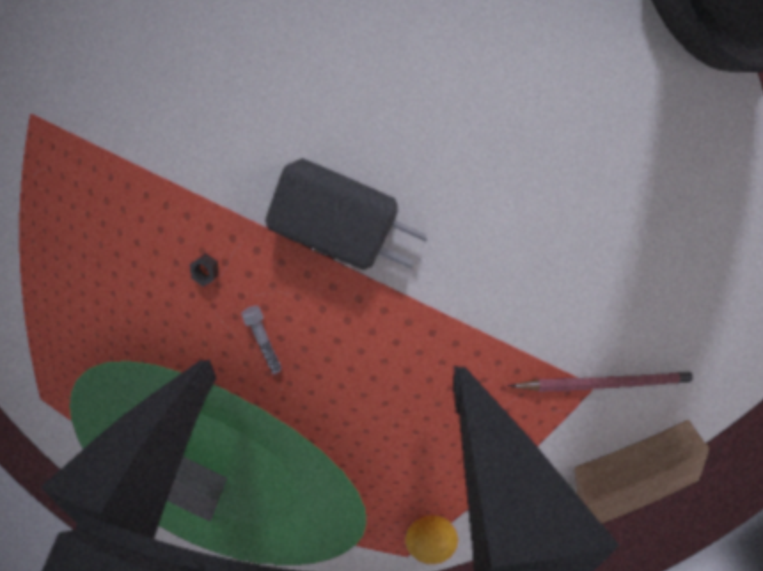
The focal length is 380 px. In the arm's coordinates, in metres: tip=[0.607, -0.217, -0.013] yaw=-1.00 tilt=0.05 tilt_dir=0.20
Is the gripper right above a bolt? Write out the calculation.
Bolt: at (254, 318)
Going straight down, the gripper lands at: (341, 315)
Gap right in the picture: about -0.041 m
Gap up in the picture: about 0.003 m
Picture right, in the arm's axes = (cos(yaw), sin(yaw)) = (cos(-1.00), sin(-1.00)) = (0.540, -0.841)
Picture up, in the arm's axes = (-sin(yaw), cos(yaw)) = (0.841, 0.540)
Move = gap right * picture right + gap up * picture up = -0.041 * (0.540, -0.841) + 0.003 * (0.841, 0.540) = (-0.020, 0.036) m
New position = tip + move = (0.607, -0.217) + (-0.020, 0.036) = (0.587, -0.181) m
Distance to move = sqrt((-0.020)^2 + 0.036^2) = 0.041 m
Lined up (within 0.02 m)? 0.041 >= 0.02, so no
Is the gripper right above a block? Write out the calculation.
Block: at (197, 488)
Going straight down, the gripper lands at: (341, 315)
Gap right in the picture: about -0.117 m
Gap up in the picture: about -0.125 m
Picture right, in the arm's axes = (cos(yaw), sin(yaw)) = (cos(-1.00), sin(-1.00)) = (0.540, -0.841)
Picture up, in the arm's axes = (-sin(yaw), cos(yaw)) = (0.841, 0.540)
Move = gap right * picture right + gap up * picture up = -0.117 * (0.540, -0.841) + (-0.125) * (0.841, 0.540) = (-0.168, 0.031) m
New position = tip + move = (0.607, -0.217) + (-0.168, 0.031) = (0.439, -0.186) m
Distance to move = sqrt((-0.168)^2 + 0.031^2) = 0.171 m
Lined up (within 0.02 m)? 0.171 >= 0.02, so no
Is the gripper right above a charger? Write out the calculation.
Charger: at (336, 215)
Going straight down, the gripper lands at: (341, 315)
Gap right in the picture: about 0.005 m
Gap up in the picture: about 0.054 m
Picture right, in the arm's axes = (cos(yaw), sin(yaw)) = (cos(-1.00), sin(-1.00)) = (0.540, -0.841)
Picture up, in the arm's axes = (-sin(yaw), cos(yaw)) = (0.841, 0.540)
Move = gap right * picture right + gap up * picture up = 0.005 * (0.540, -0.841) + 0.054 * (0.841, 0.540) = (0.048, 0.025) m
New position = tip + move = (0.607, -0.217) + (0.048, 0.025) = (0.655, -0.192) m
Distance to move = sqrt(0.048^2 + 0.025^2) = 0.054 m
Lined up (within 0.02 m)? 0.054 >= 0.02, so no
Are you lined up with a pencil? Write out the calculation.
Pencil: at (604, 382)
Going straight down, the gripper lands at: (341, 315)
Gap right in the picture: about 0.141 m
Gap up in the picture: about -0.041 m
Picture right, in the arm's axes = (cos(yaw), sin(yaw)) = (cos(-1.00), sin(-1.00)) = (0.540, -0.841)
Picture up, in the arm's axes = (-sin(yaw), cos(yaw)) = (0.841, 0.540)
Move = gap right * picture right + gap up * picture up = 0.141 * (0.540, -0.841) + (-0.041) * (0.841, 0.540) = (0.042, -0.141) m
New position = tip + move = (0.607, -0.217) + (0.042, -0.141) = (0.649, -0.358) m
Distance to move = sqrt(0.042^2 + (-0.141)^2) = 0.147 m
Lined up (within 0.02 m)? 0.147 >= 0.02, so no
